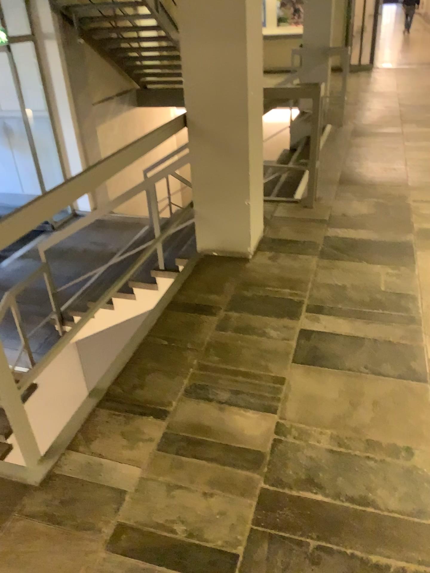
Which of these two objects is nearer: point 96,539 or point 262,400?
point 96,539

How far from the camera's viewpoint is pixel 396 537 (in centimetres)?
145

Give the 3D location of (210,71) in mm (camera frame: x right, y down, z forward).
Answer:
(-19, -1139, 2594)

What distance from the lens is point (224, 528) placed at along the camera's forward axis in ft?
4.94

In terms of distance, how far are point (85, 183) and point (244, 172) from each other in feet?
3.93

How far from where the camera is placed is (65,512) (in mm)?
1594

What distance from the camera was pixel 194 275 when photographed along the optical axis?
295 cm

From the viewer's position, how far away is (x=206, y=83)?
8.61 ft

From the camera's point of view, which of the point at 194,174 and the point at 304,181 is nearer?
the point at 194,174

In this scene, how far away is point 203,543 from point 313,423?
0.63 m

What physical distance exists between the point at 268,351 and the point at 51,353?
38.8 inches

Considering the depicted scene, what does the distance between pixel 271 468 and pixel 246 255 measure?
164 centimetres

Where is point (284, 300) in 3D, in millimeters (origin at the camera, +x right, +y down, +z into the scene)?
(393, 110, 2656)

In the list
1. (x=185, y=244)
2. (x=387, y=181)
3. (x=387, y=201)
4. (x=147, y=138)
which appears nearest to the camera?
(x=147, y=138)

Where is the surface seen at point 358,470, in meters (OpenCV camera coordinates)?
(0.50, 0.66, 1.66)

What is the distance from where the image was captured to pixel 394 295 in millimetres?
2641

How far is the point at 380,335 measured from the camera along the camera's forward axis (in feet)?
7.64

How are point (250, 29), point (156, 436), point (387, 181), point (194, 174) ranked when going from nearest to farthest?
point (156, 436) < point (250, 29) < point (194, 174) < point (387, 181)

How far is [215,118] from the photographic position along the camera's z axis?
2.71 m

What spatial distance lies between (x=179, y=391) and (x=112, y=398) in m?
0.29

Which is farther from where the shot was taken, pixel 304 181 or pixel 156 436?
pixel 304 181

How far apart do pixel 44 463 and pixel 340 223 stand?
8.56 feet

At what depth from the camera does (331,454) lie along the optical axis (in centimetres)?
173
